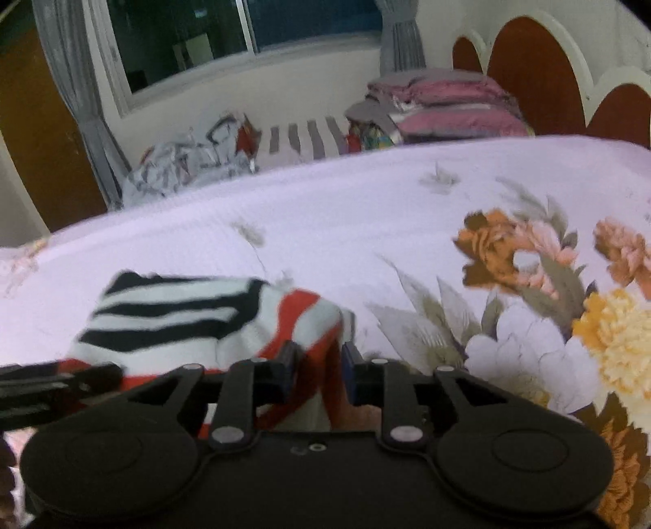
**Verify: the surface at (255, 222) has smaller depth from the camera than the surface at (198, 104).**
Yes.

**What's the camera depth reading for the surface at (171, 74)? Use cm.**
131.8

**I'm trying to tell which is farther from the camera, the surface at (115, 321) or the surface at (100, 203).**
surface at (100, 203)

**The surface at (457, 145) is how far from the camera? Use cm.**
38.1

